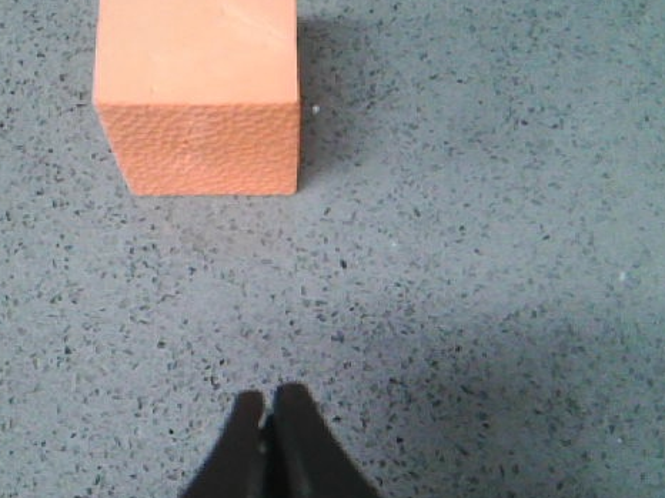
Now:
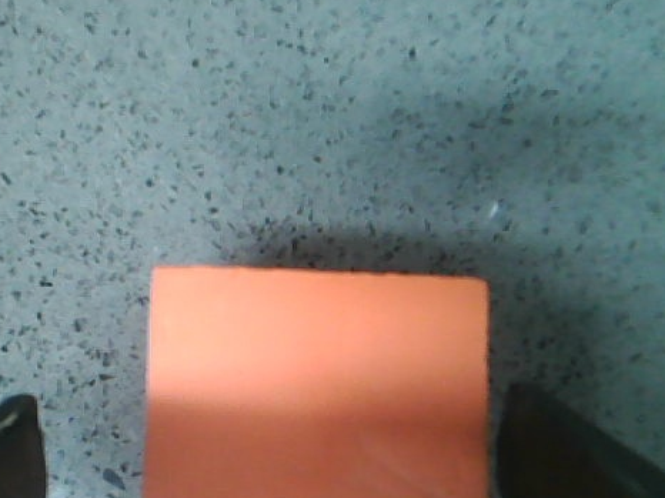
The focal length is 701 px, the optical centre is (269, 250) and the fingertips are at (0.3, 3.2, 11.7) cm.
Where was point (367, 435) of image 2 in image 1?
[226, 3]
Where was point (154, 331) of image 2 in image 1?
out of view
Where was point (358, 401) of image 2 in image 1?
out of view
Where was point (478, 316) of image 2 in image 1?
out of view
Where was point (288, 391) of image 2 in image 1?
out of view
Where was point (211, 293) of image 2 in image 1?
out of view
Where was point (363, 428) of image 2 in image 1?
[224, 0]
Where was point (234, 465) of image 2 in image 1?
[150, 17]
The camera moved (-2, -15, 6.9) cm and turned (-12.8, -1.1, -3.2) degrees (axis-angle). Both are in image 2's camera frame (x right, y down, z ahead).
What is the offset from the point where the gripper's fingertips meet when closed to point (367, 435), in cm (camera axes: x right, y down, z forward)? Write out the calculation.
Match in image 1: (226, 3)
Lens distortion: small
Corrected for the turn = (226, 3) rotated by (12.8, 1.1, 3.2) degrees = (256, -193)
Shift in y = -193 - 435 = -628 px
Pixels from centre = -193 - 250 = -443 px
Depth = (focal length * move down - pixels from centre * move ahead) / shift = (701 * (-15) - (-443) * 6.9) / (-628) = (-10515 - (-3056.7)) / (-628) = -7458.3 / (-628) = 11.9 cm
Right of the camera = (x - centre x) * depth / focal length = (367 - 269) * 11.9 / 701 = 1.7 cm
Down from the camera = (y - centre y) * depth / focal length = (435 - 250) * 11.9 / 701 = 3.1 cm
From the fingertips = (right, down, depth) - fingertips = (1.7, 3.1, 11.9) - (0.3, 3.2, 11.7) = (1.4, -0.1, 0.2) cm
Between the fingers? yes
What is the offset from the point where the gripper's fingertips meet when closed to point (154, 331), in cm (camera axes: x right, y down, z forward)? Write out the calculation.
Match in image 1: out of view, so can't triangulate
Estimated depth: about 12.4 cm
Right of the camera = (x - centre x) * depth / focal length = (154 - 269) * 12.4 / 701 = -2.0 cm
Down from the camera = (y - centre y) * depth / focal length = (331 - 250) * 12.4 / 701 = 1.4 cm
From the fingertips = (right, down, depth) - fingertips = (-2.0, 1.4, 12.4) - (0.3, 3.2, 11.7) = (-2.3, -1.8, 0.7) cm
Between the fingers? maybe
